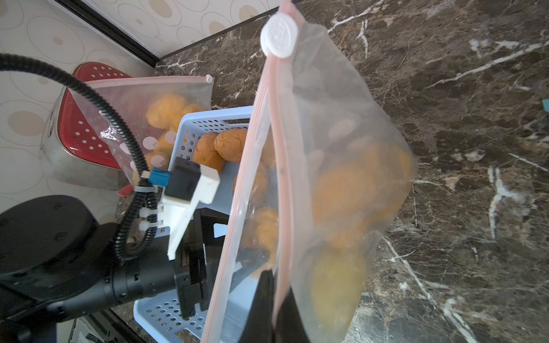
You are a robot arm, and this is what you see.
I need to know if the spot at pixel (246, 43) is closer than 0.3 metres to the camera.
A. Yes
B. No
B
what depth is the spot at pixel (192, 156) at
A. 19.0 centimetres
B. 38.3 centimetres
B
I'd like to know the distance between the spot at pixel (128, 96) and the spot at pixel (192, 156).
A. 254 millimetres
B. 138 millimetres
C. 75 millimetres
B
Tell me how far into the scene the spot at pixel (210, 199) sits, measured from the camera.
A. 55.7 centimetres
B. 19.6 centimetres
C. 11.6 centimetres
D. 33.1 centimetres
B
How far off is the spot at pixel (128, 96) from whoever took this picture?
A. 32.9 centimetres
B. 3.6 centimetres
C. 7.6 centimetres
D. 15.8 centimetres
A
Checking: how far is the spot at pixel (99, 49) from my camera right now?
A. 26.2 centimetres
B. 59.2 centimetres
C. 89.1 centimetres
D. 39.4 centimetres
B
